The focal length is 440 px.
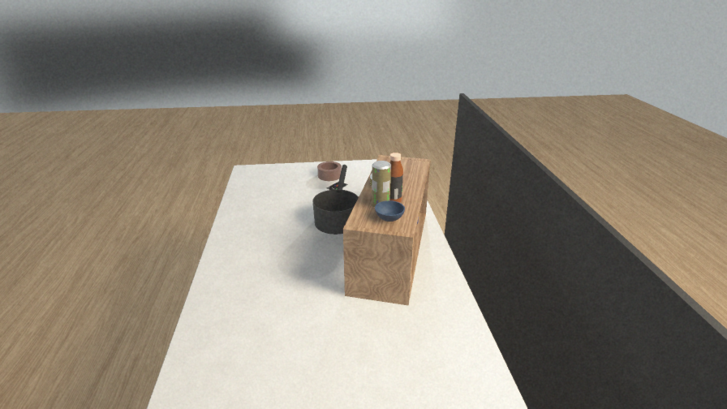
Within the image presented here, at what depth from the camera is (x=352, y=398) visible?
39.28 inches

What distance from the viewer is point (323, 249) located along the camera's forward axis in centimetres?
150.4

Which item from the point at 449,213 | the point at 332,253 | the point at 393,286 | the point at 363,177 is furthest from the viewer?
the point at 449,213

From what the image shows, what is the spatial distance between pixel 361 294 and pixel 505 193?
2.244ft

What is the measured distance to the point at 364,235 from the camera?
1.18 meters

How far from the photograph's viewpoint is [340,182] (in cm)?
172.0

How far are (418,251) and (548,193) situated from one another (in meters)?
0.44

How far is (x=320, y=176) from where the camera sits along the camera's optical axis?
1.96m

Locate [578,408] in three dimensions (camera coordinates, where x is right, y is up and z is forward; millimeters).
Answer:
(583, -553, 1196)

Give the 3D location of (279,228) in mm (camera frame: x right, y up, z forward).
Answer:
(-308, -88, 1620)

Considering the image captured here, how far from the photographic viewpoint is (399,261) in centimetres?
119.5

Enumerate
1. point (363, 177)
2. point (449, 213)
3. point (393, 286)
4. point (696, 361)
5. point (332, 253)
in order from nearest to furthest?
point (696, 361) < point (393, 286) < point (332, 253) < point (363, 177) < point (449, 213)

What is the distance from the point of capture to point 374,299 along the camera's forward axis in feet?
4.20

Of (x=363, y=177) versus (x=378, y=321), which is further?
(x=363, y=177)

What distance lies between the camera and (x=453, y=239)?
7.491ft

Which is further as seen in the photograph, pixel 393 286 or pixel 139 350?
pixel 139 350

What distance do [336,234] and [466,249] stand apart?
0.77m

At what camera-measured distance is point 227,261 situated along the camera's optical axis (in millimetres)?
1444

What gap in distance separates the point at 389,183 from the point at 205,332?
0.64m

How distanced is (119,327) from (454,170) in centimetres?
203.6

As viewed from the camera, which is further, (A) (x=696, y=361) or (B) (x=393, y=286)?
(B) (x=393, y=286)

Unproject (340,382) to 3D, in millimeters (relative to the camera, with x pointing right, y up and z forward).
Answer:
(-54, -418, 1036)

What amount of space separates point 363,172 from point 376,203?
0.79m
